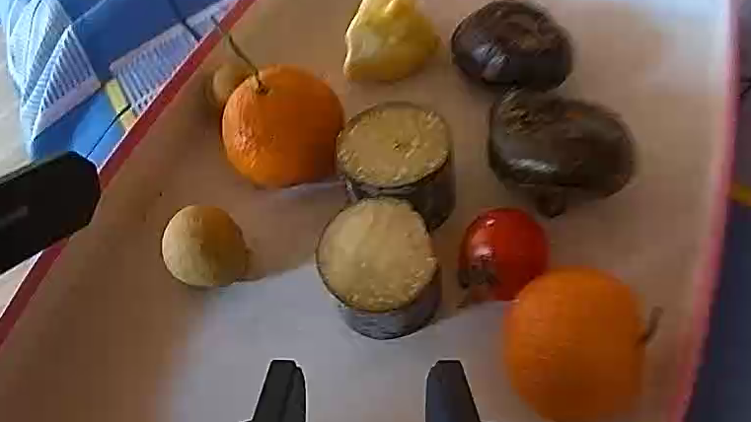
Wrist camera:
Prompt: I'm curious how wide the small tan round fruit at column 204, row 246 is.
Response: ~1.0in

Prompt: How far back from the lens is the pink-rimmed tray?
Response: ~7.2in

Prompt: Do you know how wide the small red fruit at column 505, row 242 is?
Response: ~1.0in

Prompt: Depth to the yellow chunk at column 390, row 36, please.
Response: ~8.4in

Prompt: For this image, determine the depth of the small tan round fruit at column 204, row 246.
Response: ~7.0in

Prompt: Quick one: depth of the small red fruit at column 505, row 242?
Response: ~6.4in

